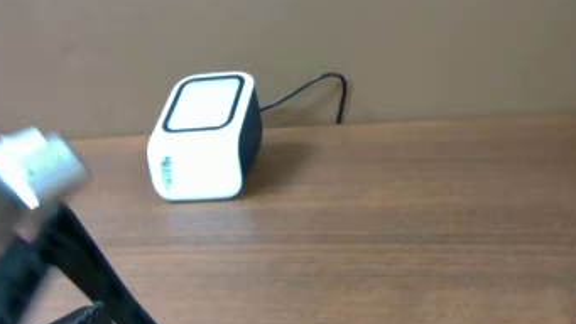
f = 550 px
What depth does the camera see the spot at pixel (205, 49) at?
roughly 0.646 meters
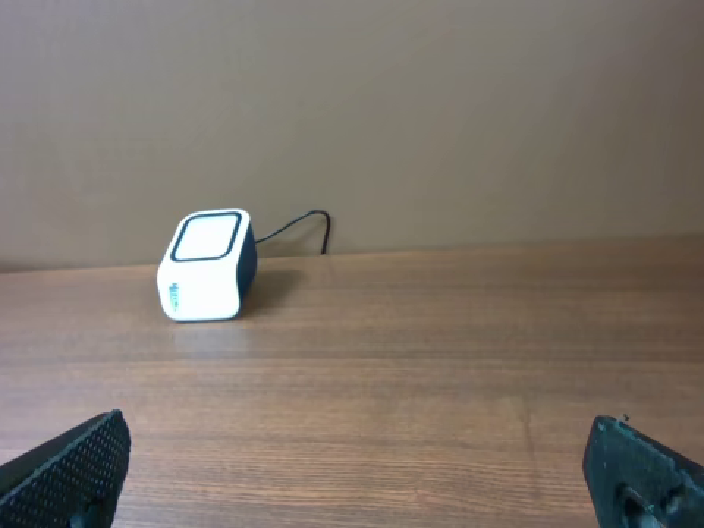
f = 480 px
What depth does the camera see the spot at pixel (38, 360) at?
roughly 0.487 meters
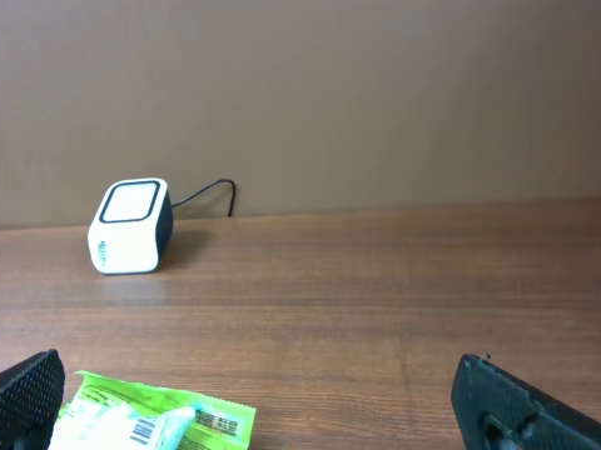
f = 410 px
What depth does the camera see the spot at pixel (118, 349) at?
roughly 0.371 meters
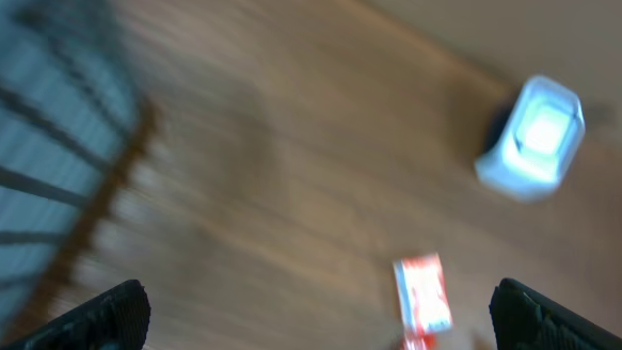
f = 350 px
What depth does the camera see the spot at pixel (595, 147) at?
roughly 0.539 meters
